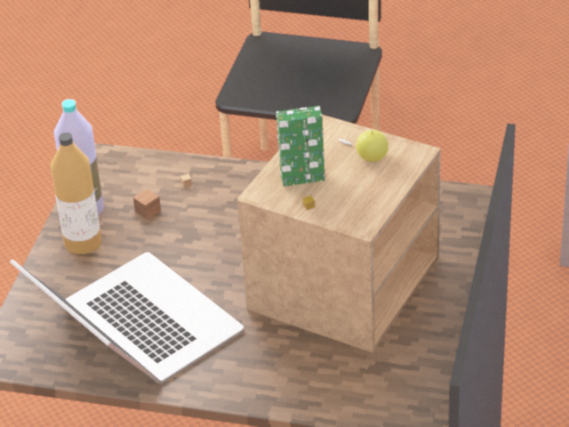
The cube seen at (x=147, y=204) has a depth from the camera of 397 cm.
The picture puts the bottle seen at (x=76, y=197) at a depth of 380 cm.
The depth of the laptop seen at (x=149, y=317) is 372 cm.
